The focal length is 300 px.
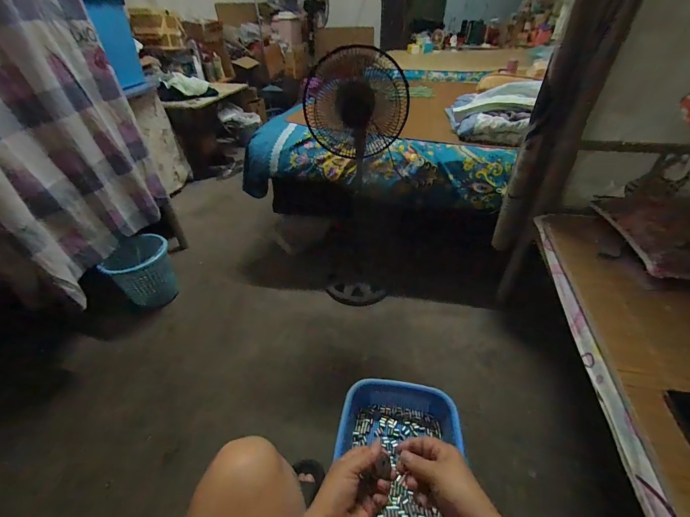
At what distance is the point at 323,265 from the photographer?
125.7 centimetres

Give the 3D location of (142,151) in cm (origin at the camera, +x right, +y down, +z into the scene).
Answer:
(-79.7, -42.3, 117.4)

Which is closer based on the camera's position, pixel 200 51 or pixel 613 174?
pixel 613 174

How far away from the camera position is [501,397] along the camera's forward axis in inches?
36.22

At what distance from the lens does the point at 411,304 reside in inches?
47.42

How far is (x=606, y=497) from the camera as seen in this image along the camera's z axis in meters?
0.634

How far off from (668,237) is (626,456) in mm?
539

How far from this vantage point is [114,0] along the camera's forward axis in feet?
4.531

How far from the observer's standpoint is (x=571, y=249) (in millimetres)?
834

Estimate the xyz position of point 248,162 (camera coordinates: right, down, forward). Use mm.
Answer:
(-379, -377, 1174)

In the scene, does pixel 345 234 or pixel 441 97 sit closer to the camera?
pixel 345 234

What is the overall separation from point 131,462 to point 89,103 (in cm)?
107.7

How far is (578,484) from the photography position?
0.685m

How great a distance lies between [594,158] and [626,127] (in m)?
0.099

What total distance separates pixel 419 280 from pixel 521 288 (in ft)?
1.177

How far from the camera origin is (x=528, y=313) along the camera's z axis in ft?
3.348

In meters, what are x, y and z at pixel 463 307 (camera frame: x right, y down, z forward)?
(0.469, 0.192, 1.181)

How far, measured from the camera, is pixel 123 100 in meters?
1.082

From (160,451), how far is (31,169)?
2.864 feet

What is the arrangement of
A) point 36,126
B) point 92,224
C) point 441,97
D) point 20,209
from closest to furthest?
point 20,209
point 36,126
point 92,224
point 441,97

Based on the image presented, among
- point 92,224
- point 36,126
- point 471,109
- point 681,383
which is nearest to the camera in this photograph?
point 681,383

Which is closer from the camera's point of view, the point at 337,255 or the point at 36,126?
the point at 36,126

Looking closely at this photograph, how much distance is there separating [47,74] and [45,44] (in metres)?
0.075
